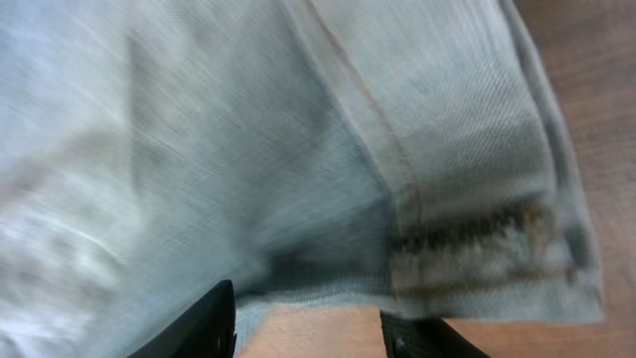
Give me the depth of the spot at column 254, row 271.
5.0 in.
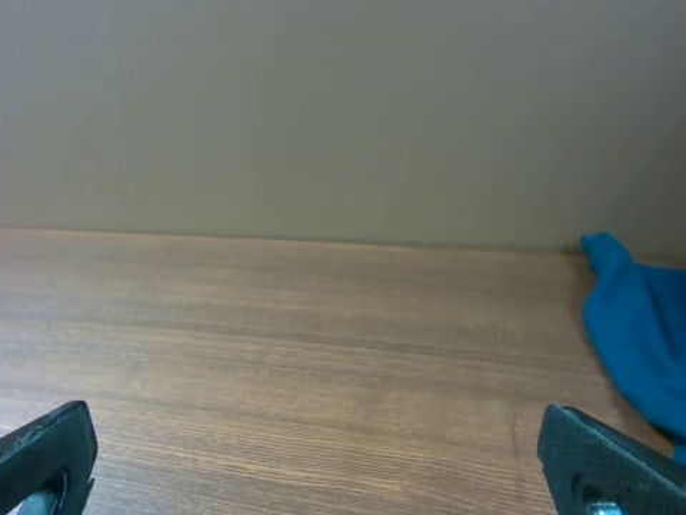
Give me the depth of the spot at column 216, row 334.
17.5 in.
